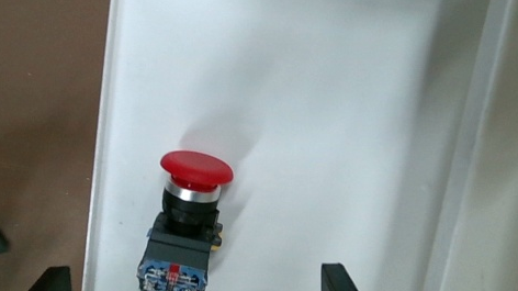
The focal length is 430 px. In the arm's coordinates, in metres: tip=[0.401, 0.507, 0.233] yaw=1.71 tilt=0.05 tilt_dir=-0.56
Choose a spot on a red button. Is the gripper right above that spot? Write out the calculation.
Red button: pixel (198, 171)
Going straight down, the gripper lands at: (205, 218)
Offset right in the picture ≈ -0.003 m
Offset up in the picture ≈ 0.026 m
Picture right, in the arm's axes = (cos(yaw), sin(yaw)) = (cos(1.71), sin(1.71)) = (-0.139, 0.990)
Picture up, in the arm's axes = (-sin(yaw), cos(yaw)) = (-0.990, -0.139)
Move = offset right × picture right + offset up × picture up = -0.003 × (-0.139, 0.990) + 0.026 × (-0.990, -0.139) = (-0.025, -0.007) m
Goal = tip + move = (0.401, 0.507) + (-0.025, -0.007) = (0.376, 0.500) m
Distance to move = √((-0.025)² + (-0.007)²) = 0.026 m
Lined up (within 0.02 m)? 0.026 ≥ 0.02, so no
